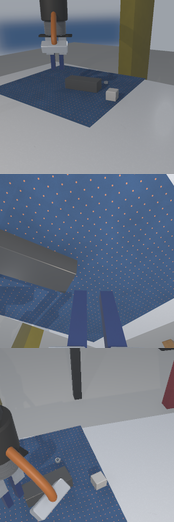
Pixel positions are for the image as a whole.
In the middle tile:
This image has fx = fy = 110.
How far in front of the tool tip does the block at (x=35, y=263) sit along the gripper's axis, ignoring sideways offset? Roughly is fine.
3 centimeters

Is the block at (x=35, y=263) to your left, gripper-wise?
yes

